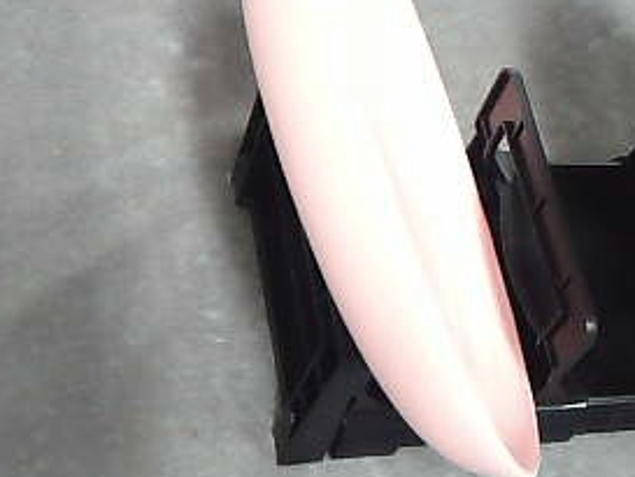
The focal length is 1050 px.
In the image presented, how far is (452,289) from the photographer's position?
0.362 metres

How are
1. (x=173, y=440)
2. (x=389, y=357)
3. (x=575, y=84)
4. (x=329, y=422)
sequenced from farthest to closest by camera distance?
(x=575, y=84)
(x=173, y=440)
(x=329, y=422)
(x=389, y=357)

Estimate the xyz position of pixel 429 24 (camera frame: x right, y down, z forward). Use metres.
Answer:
(0.050, -0.095, 0.488)

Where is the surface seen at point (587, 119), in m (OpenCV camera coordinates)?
(0.120, -0.052, 0.480)

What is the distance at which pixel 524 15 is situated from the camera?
506mm

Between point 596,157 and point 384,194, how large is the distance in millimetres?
260

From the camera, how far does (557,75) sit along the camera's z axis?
49.0 centimetres

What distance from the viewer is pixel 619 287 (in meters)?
0.415

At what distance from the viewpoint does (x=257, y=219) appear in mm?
394

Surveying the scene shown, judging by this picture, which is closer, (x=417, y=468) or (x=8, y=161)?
(x=417, y=468)

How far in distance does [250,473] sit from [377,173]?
0.498ft

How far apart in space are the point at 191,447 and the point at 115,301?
6.1 cm

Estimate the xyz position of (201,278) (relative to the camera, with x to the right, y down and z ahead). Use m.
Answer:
(-0.043, 0.015, 0.387)

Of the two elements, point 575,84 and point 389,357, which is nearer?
point 389,357

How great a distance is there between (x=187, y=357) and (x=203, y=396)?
0.63 inches

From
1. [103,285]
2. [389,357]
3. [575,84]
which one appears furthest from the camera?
[575,84]

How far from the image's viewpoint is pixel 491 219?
410 mm

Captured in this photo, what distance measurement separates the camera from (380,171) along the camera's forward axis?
0.774 feet

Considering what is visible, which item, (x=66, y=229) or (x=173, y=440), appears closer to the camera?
(x=173, y=440)

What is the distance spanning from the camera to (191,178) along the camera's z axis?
41.0 centimetres

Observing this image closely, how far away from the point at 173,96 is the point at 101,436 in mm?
149

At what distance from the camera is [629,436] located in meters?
0.394

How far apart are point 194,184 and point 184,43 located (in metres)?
0.070
